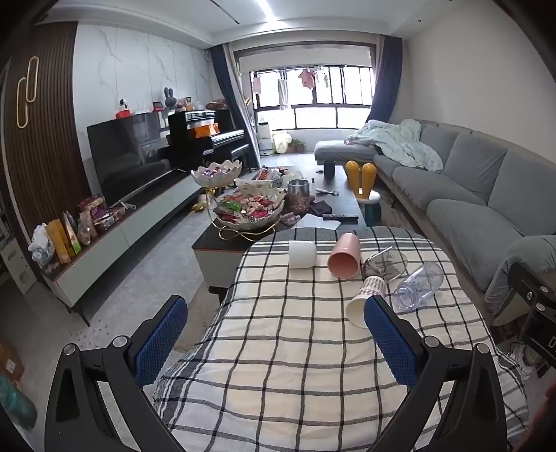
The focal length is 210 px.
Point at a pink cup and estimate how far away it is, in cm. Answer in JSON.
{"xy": [344, 256], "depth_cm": 45.6}
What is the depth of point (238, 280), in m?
0.502
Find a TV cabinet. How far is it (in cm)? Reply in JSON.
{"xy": [115, 229], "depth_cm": 116.9}
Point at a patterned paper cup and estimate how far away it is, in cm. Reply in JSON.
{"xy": [357, 308], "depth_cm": 35.0}
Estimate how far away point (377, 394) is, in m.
0.236
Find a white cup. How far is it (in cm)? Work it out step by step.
Position in the image: (302, 254)
Opposite edges: (288, 254), (316, 254)
Size in pixels = 316 - 288 = 28 px
Real size ≈ 6.7 cm
Distance from the camera = focal length · real size / size in pixels = 210 · 6.7 / 28 = 50.2 cm
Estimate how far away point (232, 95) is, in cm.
290.5
